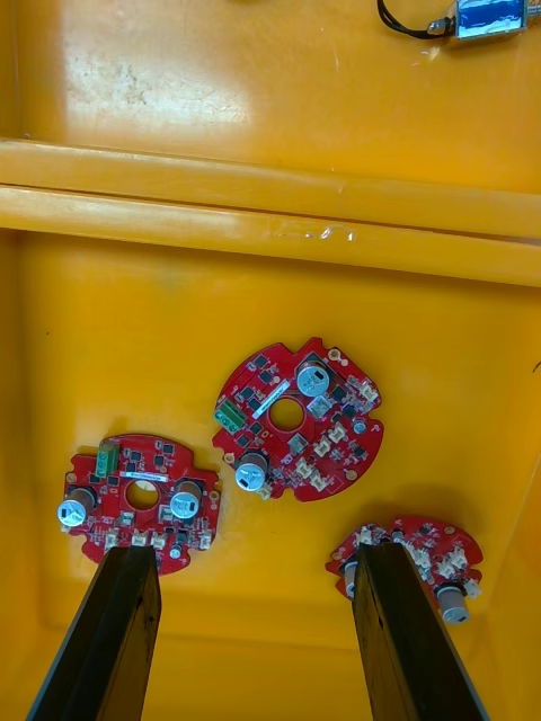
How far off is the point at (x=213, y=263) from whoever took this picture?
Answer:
approx. 227 mm
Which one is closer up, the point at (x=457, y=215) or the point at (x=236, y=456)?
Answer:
the point at (x=457, y=215)
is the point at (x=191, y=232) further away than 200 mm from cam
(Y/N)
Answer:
N
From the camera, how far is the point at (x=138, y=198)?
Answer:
approx. 159 mm
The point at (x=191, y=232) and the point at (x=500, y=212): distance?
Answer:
approx. 112 mm
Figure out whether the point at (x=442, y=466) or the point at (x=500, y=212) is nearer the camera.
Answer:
the point at (x=500, y=212)
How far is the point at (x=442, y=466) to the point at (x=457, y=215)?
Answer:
approx. 161 mm
